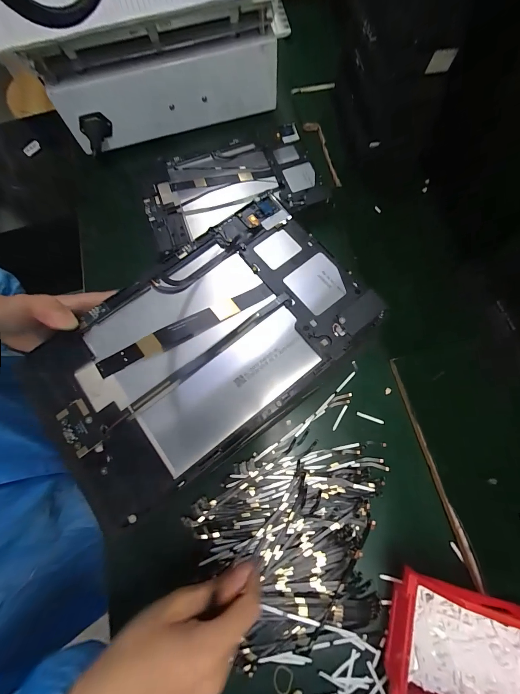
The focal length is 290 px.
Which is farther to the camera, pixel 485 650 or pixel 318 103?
pixel 318 103

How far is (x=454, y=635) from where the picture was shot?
0.869 ft

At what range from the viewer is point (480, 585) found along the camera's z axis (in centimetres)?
27.4

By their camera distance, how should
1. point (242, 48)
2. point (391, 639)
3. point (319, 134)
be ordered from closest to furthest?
point (391, 639) → point (242, 48) → point (319, 134)

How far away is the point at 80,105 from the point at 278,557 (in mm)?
606

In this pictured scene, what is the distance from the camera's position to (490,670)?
0.259 metres

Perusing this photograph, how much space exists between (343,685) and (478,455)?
0.829 ft

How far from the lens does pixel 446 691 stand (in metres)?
0.257

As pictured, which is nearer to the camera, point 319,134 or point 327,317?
point 327,317

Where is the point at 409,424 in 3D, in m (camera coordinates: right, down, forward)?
(0.168, 0.087, 0.329)

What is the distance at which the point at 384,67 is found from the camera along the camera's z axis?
1.037ft

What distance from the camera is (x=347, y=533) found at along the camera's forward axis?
0.985 ft

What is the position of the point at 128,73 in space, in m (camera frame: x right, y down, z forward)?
(-0.170, -0.355, 0.380)

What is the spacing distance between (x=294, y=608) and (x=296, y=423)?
17.2 centimetres

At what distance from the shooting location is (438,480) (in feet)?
1.004

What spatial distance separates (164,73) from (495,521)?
65.5 centimetres

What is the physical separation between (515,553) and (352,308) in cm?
29.8

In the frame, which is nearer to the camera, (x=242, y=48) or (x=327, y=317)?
(x=327, y=317)

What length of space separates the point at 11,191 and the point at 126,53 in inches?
12.66

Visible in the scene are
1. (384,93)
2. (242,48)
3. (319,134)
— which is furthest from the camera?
(319,134)

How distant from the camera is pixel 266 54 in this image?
395mm

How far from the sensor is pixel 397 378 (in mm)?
344

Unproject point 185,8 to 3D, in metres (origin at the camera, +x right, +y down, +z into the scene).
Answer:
(-0.081, -0.370, 0.321)
